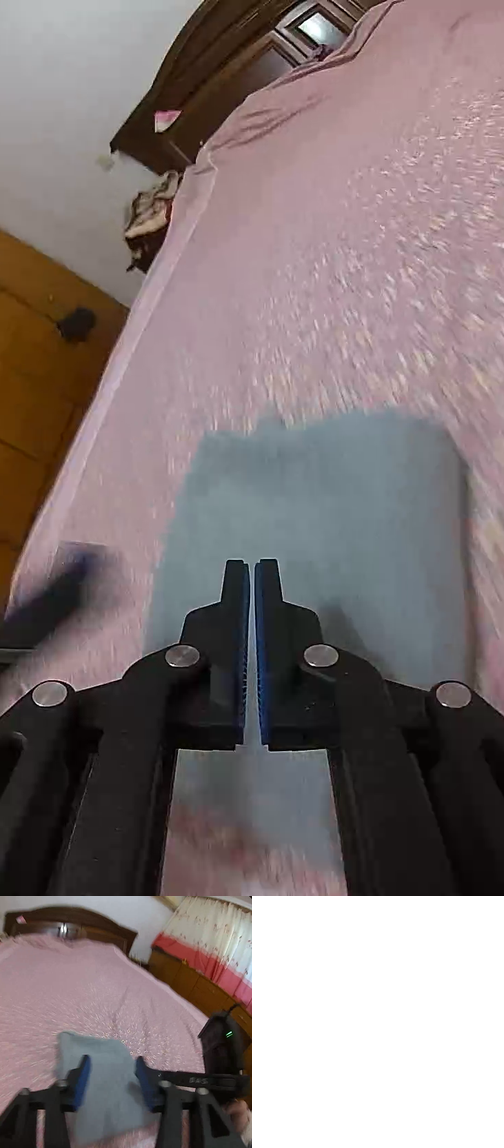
**Question:** From the camera, how far is the dark wooden headboard at pixel <75, 922>? Give it in centimetres.
**Answer:** That's 160.1cm.

**Question:** Compared with the low wooden cabinet run at pixel <192, 982>, is the pink floral bedspread at pixel <36, 1007> closer to the camera?
**Answer:** yes

**Question:** If I drew a straight line from the low wooden cabinet run at pixel <192, 982> to the dark wooden headboard at pixel <75, 922>, how long would it be? Give it in centimetres.
**Answer:** Estimated: 220.0cm.

**Question:** Is the spot at <166, 961> located more distant from the camera compared to the spot at <192, 1097>?
**Answer:** yes

**Question:** Can you tell if the spot at <102, 972> is closer to the camera than the spot at <41, 1023>?
**Answer:** no

**Question:** Is the spot at <116, 914> more than 100cm from where the picture was taken?
**Answer:** yes

**Question:** If I'm looking through this camera, how far away is the spot at <23, 999>? Give it in centimetres.
**Answer:** Close to 30.5cm.

**Question:** What's the depth to the spot at <71, 930>? Give it in centimetres.
**Answer:** Roughly 165.6cm from the viewpoint.

